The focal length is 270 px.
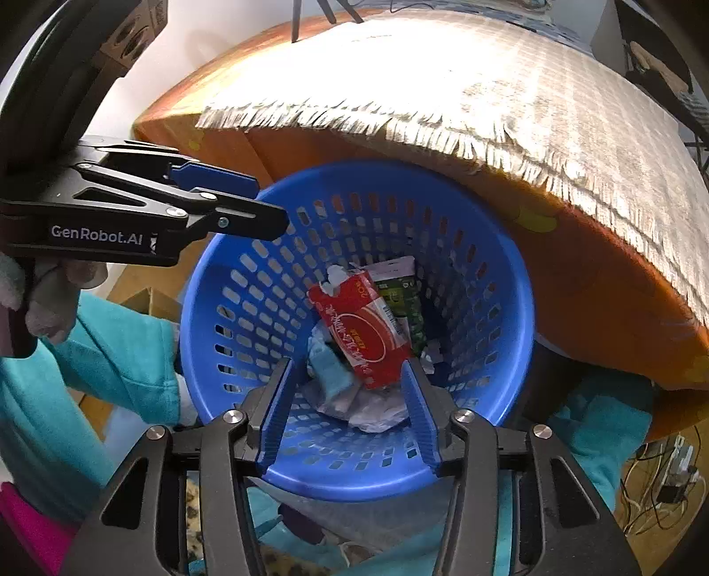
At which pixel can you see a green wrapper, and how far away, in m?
(406, 306), 0.304 m

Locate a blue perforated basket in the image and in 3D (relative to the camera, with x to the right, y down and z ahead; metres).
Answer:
(248,310), at (-0.100, 0.016, 0.259)

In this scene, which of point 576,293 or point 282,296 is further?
point 282,296

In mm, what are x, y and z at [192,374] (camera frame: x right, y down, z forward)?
(-108, 56, 162)

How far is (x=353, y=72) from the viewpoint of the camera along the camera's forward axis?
19.3 cm

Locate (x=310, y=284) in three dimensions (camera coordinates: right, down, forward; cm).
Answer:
(-4.7, -1.3, 33.5)

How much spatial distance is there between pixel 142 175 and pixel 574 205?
246mm

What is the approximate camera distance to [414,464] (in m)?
0.131

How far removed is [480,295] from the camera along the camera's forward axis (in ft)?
0.684

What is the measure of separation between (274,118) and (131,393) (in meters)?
0.372

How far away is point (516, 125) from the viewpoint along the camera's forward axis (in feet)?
0.434

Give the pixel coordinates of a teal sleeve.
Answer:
(89, 355)

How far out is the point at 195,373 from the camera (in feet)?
0.537

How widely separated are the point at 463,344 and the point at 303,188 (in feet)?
0.719

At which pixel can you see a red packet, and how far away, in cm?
(359,324), 31.1 cm

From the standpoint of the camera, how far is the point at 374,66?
0.191m

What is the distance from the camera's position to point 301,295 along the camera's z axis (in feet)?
1.099

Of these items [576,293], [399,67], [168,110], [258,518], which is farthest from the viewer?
[168,110]

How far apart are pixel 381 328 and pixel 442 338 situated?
90mm

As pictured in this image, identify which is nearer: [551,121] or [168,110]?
[551,121]

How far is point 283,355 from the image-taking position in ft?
1.060

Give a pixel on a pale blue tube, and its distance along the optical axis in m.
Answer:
[330, 370], 0.345 m
